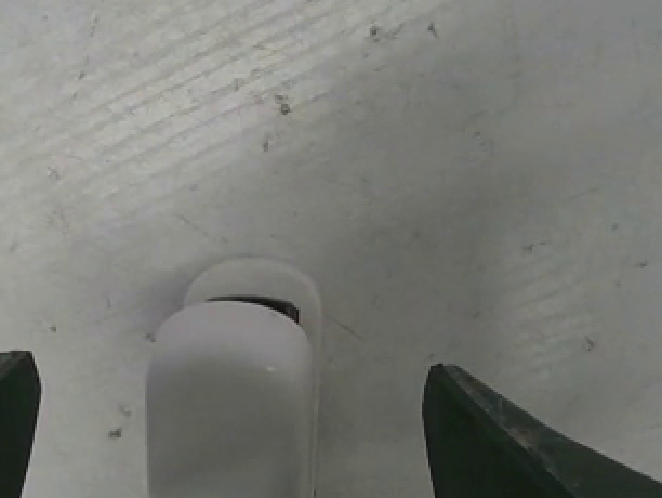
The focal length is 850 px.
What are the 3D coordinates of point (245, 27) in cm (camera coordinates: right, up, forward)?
(-1.8, 4.6, 17.7)

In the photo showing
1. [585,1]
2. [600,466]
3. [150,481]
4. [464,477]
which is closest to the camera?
[600,466]

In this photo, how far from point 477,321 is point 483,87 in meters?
0.049

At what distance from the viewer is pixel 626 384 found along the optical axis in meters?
0.188

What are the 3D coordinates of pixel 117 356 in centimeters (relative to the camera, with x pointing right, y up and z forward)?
(-4.9, -2.5, 19.2)

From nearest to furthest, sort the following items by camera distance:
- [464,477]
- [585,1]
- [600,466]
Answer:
[600,466] → [464,477] → [585,1]

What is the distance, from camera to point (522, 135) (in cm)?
17.9

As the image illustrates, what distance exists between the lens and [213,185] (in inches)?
7.23

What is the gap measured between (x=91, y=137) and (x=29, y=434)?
69 millimetres

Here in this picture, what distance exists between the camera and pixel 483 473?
0.111 m

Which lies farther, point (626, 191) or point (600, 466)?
point (626, 191)

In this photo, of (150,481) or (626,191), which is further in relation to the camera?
(626,191)

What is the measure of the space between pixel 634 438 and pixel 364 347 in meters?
0.062

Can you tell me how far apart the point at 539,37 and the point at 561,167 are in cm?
2.6

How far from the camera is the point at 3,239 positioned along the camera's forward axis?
0.188 m

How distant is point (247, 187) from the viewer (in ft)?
0.601

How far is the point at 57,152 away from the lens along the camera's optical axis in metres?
0.184

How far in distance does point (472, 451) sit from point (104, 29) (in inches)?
4.63

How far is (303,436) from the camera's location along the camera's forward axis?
0.148 meters

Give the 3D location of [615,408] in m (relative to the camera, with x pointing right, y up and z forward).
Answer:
(0.061, -0.035, 0.189)

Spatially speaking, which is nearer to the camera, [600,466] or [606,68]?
[600,466]

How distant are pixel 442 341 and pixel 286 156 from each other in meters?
0.052

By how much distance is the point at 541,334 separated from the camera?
18.7 cm
